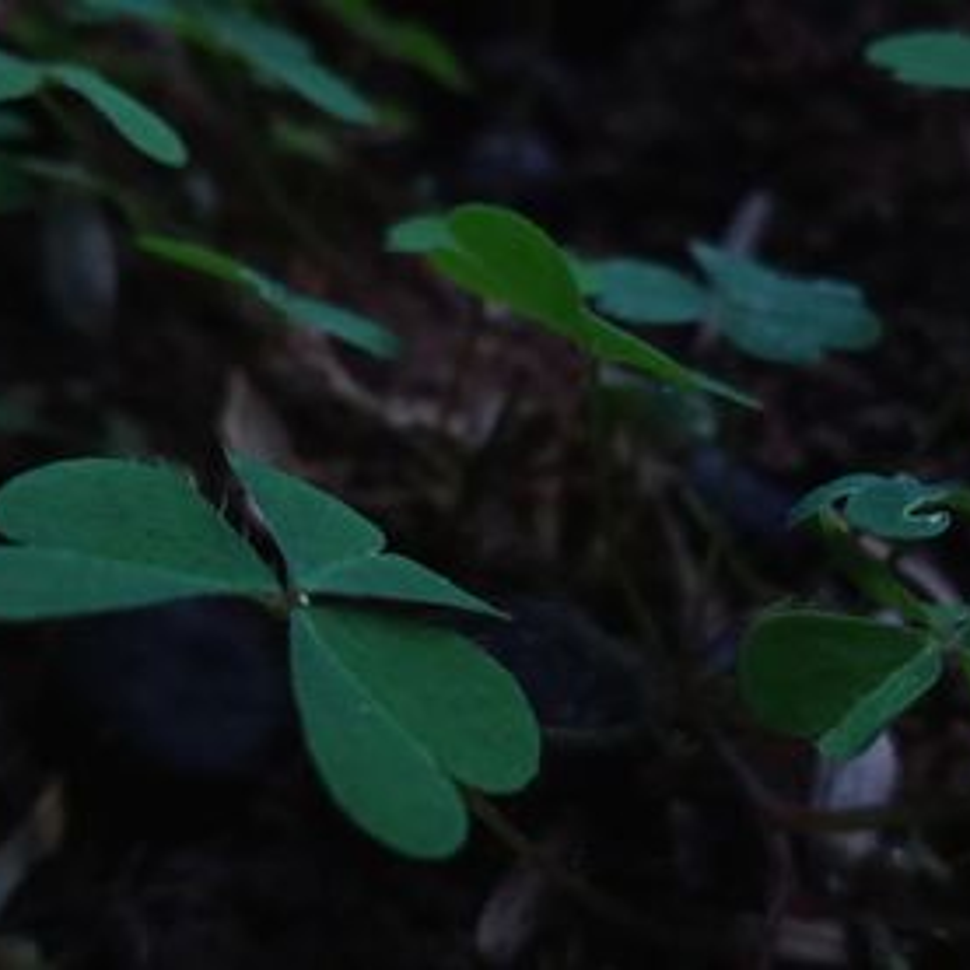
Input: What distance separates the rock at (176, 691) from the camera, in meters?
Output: 0.132 m
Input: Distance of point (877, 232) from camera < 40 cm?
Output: yep
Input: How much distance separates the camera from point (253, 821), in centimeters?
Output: 12.9 cm
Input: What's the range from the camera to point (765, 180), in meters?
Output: 0.189 m
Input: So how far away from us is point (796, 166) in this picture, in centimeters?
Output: 18.8 cm
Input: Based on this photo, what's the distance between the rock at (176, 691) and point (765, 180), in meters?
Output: 0.087 m
